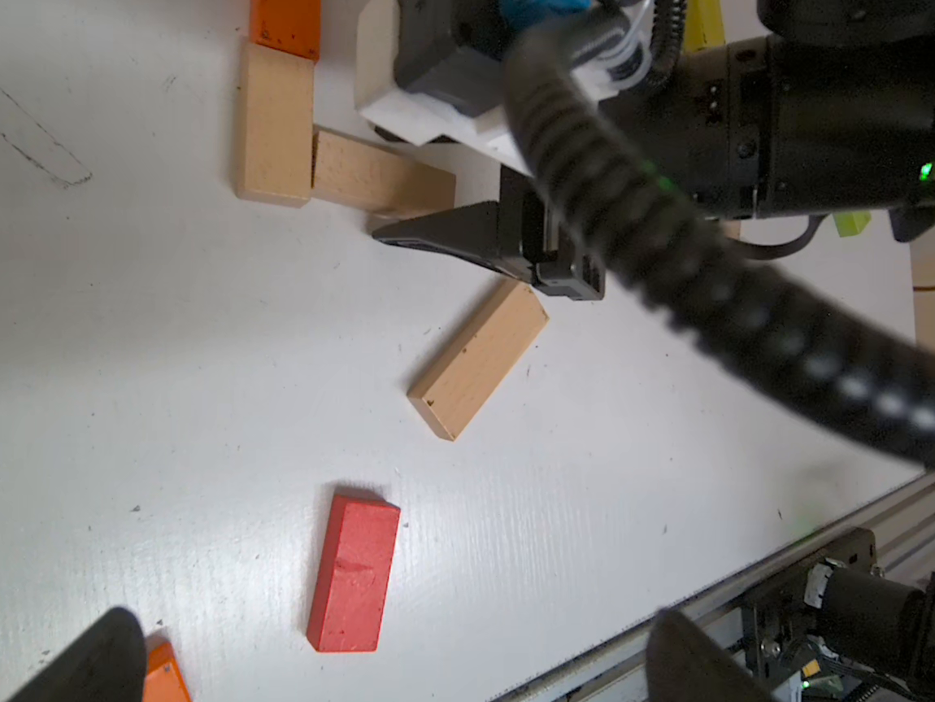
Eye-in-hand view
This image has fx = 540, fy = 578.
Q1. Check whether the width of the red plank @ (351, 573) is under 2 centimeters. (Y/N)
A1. N.

